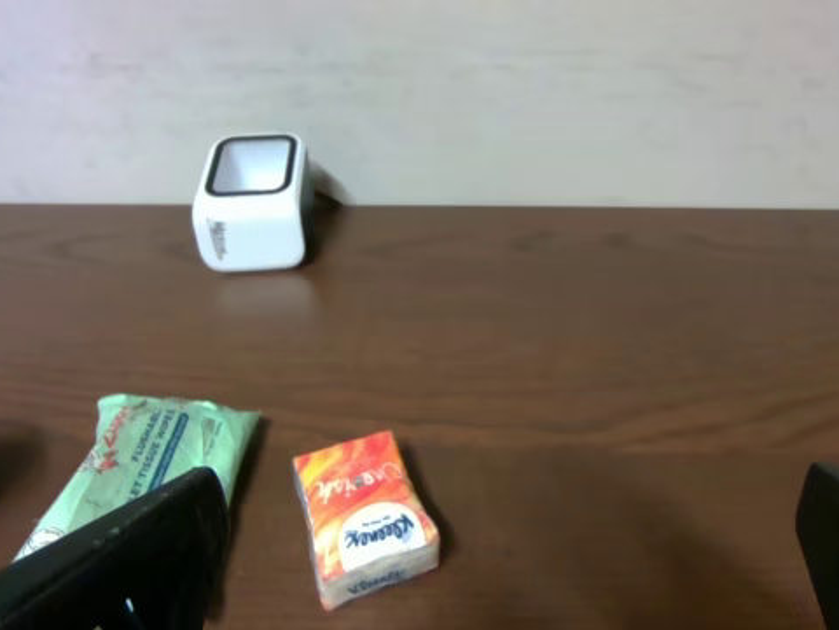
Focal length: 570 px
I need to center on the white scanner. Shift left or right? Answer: left
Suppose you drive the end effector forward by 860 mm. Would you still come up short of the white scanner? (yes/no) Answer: no
